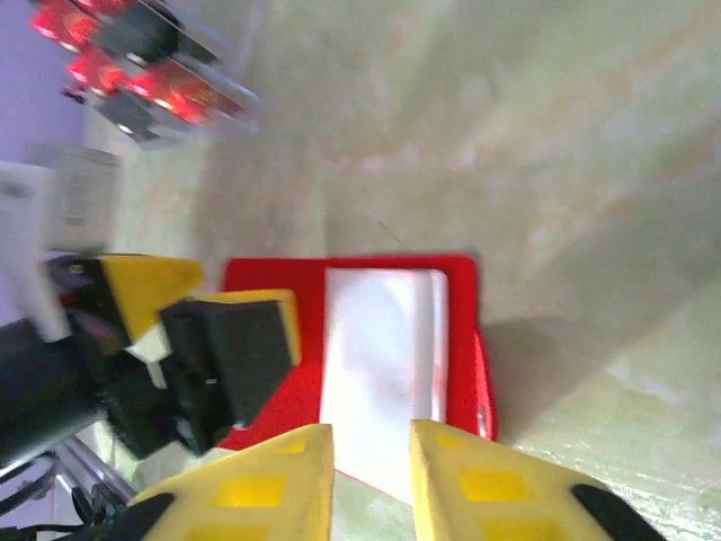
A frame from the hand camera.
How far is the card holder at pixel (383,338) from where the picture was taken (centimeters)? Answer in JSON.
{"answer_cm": 20}
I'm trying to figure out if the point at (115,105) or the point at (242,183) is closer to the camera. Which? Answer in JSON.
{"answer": "point at (242,183)"}
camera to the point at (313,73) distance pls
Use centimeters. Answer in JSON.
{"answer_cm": 25}
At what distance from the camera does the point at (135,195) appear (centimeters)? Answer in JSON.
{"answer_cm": 44}
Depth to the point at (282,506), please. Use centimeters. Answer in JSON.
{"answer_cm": 6}
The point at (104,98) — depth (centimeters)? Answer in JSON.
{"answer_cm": 37}
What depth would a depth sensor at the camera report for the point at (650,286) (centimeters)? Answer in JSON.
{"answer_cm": 13}
